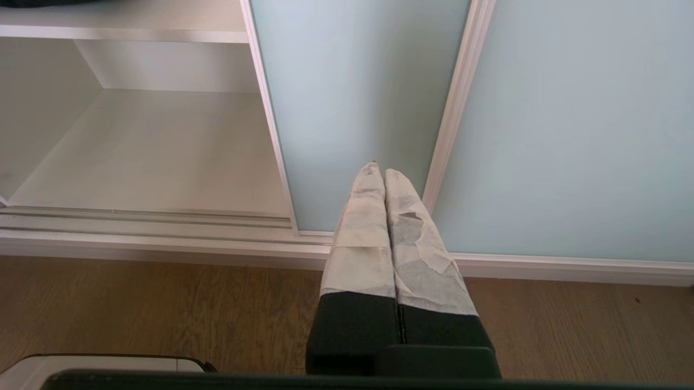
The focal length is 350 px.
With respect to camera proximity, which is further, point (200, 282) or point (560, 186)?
point (200, 282)

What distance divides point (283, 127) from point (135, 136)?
0.737m

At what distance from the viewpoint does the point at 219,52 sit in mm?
1103

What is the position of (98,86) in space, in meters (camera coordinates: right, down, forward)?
(-0.875, -0.379, 1.214)

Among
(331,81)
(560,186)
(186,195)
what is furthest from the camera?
(186,195)

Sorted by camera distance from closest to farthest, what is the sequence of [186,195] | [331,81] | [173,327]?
1. [331,81]
2. [173,327]
3. [186,195]

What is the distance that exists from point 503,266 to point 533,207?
233mm

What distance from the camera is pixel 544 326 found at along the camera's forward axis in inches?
31.89

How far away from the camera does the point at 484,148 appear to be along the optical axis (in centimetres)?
55.2

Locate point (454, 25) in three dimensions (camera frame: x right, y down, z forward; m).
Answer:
(0.132, -0.212, 0.435)

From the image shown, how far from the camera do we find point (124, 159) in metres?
1.015

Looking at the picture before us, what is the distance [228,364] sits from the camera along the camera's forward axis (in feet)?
2.429

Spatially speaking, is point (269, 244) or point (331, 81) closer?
point (331, 81)

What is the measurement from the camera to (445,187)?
630mm

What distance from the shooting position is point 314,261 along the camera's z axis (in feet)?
2.811

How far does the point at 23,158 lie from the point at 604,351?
1545 millimetres

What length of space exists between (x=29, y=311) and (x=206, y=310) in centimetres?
41.4

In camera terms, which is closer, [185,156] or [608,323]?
[608,323]

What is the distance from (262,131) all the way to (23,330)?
0.752m

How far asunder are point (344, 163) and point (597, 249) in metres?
0.615

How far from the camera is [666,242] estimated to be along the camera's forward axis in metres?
0.763

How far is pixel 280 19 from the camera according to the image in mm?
448

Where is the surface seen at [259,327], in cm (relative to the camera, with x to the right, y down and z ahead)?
(-20.3, 30.2, 79.3)
